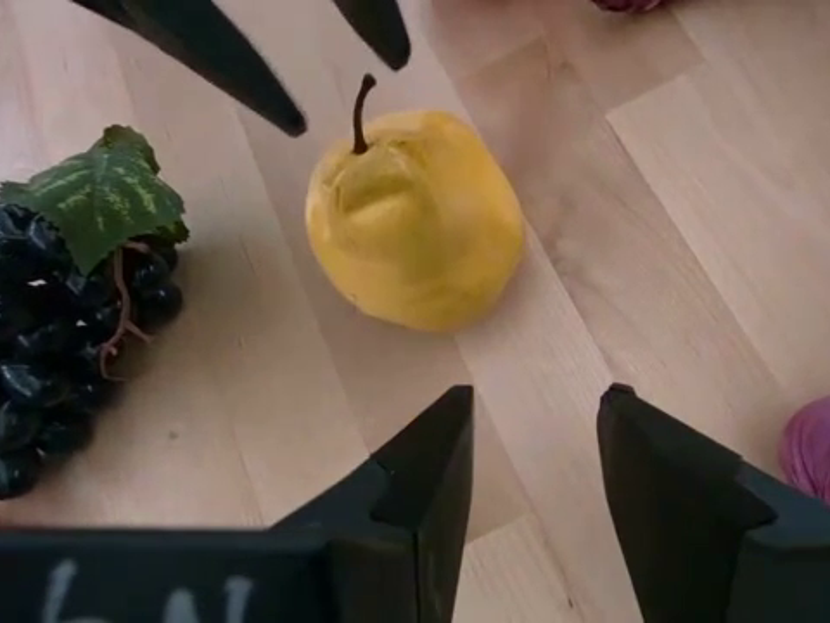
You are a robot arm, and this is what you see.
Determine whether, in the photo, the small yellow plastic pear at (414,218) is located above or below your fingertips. Above.
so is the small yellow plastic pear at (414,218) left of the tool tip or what Yes.
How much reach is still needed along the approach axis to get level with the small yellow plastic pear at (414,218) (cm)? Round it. 7 centimetres.
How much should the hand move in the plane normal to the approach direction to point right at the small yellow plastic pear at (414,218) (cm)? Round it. Left by 3 centimetres, up by 2 centimetres.
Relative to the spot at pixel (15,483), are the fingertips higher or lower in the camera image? Higher.
